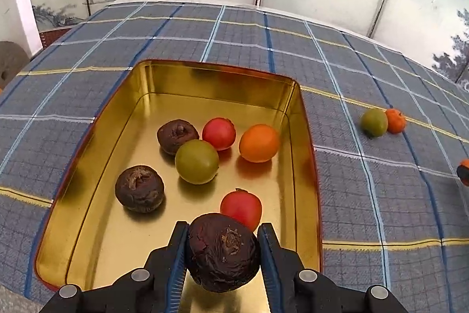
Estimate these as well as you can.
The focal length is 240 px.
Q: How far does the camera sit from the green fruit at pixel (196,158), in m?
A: Roughly 0.190 metres.
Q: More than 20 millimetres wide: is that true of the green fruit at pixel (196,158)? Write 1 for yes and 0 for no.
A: 1
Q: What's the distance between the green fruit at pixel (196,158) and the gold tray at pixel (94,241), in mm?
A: Approximately 107 millimetres.
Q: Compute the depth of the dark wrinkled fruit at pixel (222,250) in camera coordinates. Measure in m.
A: Roughly 0.099 metres from the viewpoint.
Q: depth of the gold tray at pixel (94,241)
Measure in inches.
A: It's roughly 6.7 inches from the lens.
